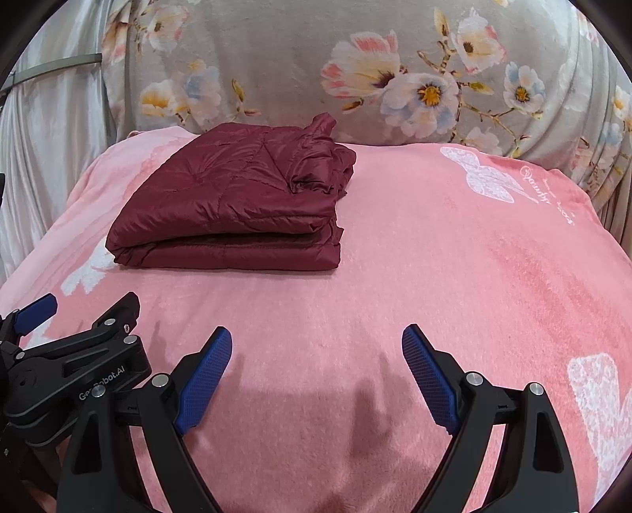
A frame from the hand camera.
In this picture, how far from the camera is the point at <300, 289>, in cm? 19.5 cm
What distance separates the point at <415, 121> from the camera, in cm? 50.6 cm
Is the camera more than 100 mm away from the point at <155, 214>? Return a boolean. true
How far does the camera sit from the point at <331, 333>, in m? 0.162 m
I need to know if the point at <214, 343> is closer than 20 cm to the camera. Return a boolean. true
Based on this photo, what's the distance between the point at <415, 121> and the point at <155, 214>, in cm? 60.1 cm
